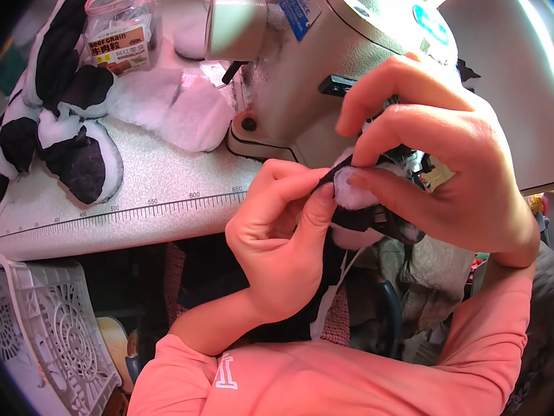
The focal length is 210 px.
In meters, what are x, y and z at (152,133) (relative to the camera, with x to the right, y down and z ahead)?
(-0.145, -0.084, 0.204)

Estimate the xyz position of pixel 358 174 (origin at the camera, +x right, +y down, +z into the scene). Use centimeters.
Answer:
(4.3, -1.8, 10.6)

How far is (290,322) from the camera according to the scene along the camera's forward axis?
0.296 meters

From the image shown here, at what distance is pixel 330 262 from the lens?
0.316 meters

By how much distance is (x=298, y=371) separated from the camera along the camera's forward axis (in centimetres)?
18.5

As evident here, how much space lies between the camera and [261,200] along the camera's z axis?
12.5 centimetres

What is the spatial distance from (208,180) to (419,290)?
51.5 centimetres

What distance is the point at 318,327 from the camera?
30.7 centimetres

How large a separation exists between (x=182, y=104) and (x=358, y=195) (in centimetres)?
21.9

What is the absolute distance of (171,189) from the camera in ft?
0.716

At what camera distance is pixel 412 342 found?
518 millimetres

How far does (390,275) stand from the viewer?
43.4cm

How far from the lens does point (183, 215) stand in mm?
221

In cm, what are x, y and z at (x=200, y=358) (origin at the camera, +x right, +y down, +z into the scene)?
(-9.5, 18.0, 19.7)
